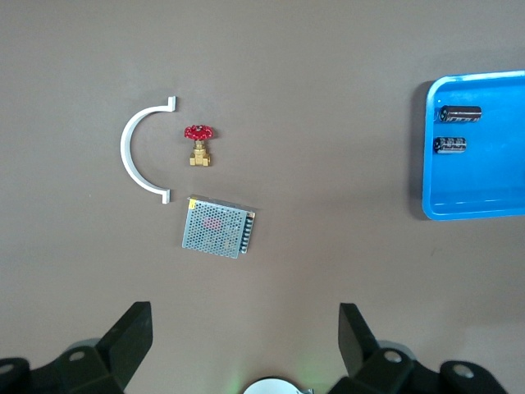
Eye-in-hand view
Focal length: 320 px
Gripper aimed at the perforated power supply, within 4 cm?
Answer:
no
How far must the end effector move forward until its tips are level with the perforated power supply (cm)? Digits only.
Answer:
44.2
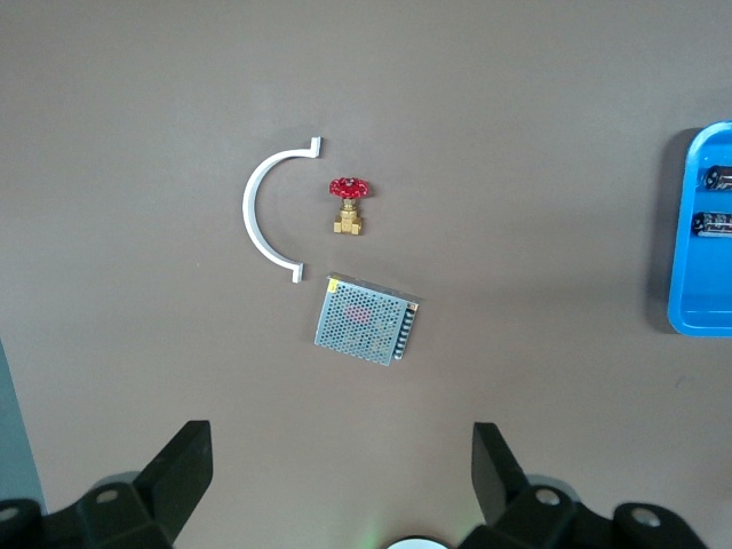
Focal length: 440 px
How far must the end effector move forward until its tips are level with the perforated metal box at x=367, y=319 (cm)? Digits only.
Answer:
44.5
